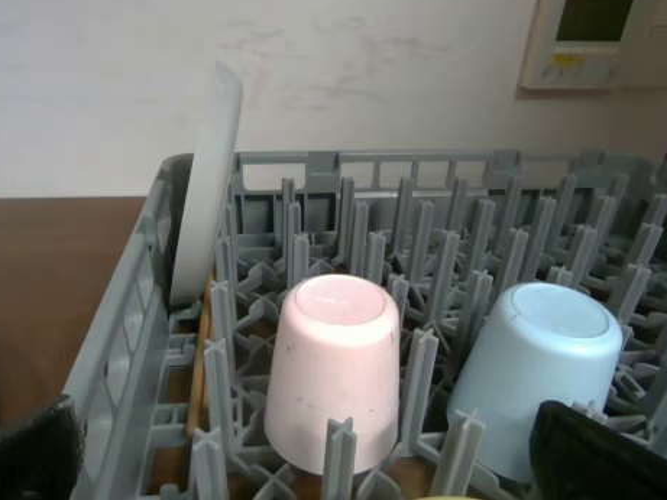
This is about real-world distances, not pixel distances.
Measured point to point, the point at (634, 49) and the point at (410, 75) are 279 millimeters apart.
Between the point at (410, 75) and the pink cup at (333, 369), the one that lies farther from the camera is the point at (410, 75).
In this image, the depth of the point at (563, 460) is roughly 86 millimeters.
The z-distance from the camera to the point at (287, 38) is 535 millimeters.
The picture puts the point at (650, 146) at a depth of 671 millimeters.
